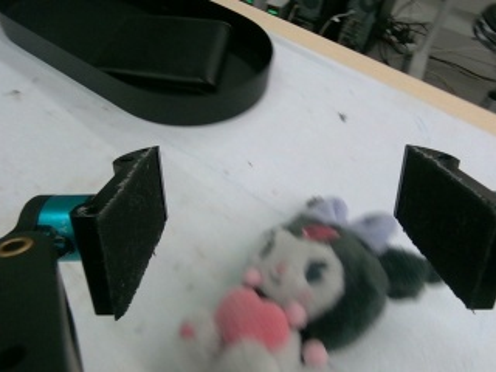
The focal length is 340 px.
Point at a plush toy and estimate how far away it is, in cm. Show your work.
Position in the image: (323, 275)
Opposite edges: (257, 254), (331, 347)
Size in pixels = sqrt((331 - 257)^2 + (347 - 254)^2) = 119 px
Real size: about 5.3 cm
Distance from the camera = focal length * real size / size in pixels = 340 * 5.3 / 119 = 15.1 cm
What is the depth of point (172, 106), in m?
0.252
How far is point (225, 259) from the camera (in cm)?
20.1
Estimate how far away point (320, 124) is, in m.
0.290
